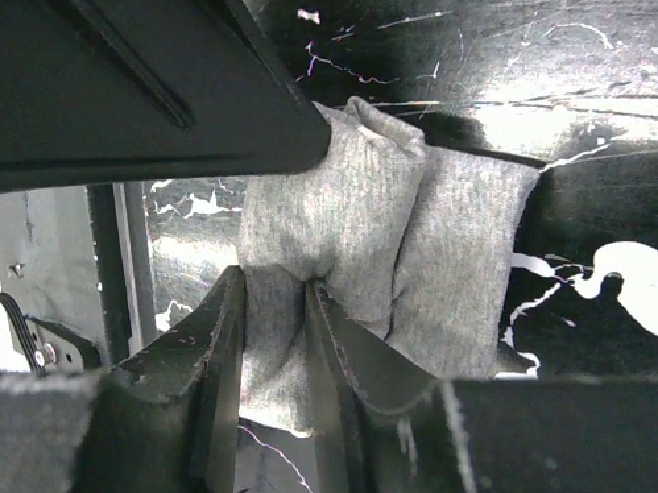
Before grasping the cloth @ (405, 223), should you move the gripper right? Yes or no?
yes
